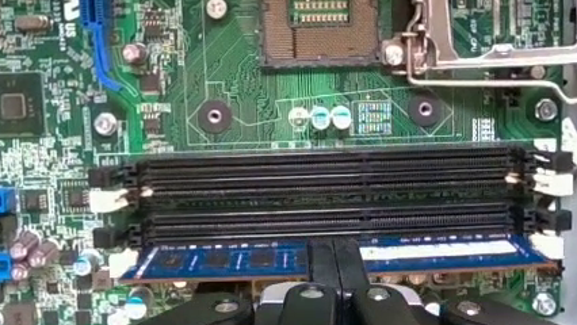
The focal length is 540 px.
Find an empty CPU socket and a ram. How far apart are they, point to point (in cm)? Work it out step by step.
Empty CPU socket: at (314, 4), depth ≈ 18.7 cm
Ram: at (216, 259), depth ≈ 17.9 cm
Offset in the image plane ≈ 9.3 cm
Depth offset = 18.7 − 17.9 = 0.8 cm
Total distance = √(offset in the image plane² + depth offset²) = √(9.3² + 0.8²) = 9.3 cm
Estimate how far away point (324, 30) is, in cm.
18.7
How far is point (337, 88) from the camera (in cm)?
19.1
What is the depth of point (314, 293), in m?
0.119
